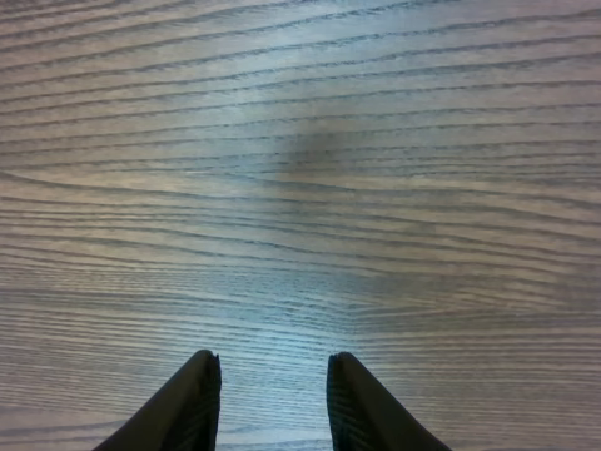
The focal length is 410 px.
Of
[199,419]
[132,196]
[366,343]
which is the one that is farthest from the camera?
[366,343]

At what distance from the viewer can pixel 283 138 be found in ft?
0.677

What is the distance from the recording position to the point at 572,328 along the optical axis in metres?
0.232

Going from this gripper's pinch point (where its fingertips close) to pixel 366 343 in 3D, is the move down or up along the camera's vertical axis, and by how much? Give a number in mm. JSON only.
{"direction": "down", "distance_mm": 34}

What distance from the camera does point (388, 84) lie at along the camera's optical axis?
7.79 inches

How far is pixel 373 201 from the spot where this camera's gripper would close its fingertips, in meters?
0.136

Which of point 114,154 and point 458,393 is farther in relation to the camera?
point 458,393

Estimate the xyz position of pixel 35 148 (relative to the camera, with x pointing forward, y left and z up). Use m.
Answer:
(0.211, 0.145, 0.042)

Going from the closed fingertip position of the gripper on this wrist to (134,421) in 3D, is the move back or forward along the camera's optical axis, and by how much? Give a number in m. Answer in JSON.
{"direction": "back", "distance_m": 0.036}

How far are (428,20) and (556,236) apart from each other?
12.6cm

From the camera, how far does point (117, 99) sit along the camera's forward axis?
0.203 metres

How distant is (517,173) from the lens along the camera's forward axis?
208mm

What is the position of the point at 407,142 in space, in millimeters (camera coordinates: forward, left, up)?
(205, -53, 41)

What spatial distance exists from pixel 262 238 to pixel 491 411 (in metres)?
0.172

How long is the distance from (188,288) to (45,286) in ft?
0.293

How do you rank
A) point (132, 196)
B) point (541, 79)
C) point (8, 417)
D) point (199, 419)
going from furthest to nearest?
point (8, 417), point (132, 196), point (541, 79), point (199, 419)

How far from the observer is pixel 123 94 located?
0.202m

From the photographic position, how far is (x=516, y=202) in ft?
0.697

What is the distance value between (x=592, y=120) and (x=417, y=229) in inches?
3.70

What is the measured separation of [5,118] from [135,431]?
22.0 centimetres

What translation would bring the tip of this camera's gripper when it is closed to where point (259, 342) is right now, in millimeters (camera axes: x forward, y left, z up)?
(146, 18, -35)

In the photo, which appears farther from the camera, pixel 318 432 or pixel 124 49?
pixel 318 432

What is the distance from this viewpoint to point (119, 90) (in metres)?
0.201

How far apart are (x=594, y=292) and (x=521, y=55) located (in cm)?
13.0

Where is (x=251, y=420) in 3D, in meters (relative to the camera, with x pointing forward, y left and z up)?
(0.258, 0.032, -0.124)

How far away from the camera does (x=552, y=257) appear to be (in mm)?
220

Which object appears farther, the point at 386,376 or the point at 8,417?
the point at 8,417
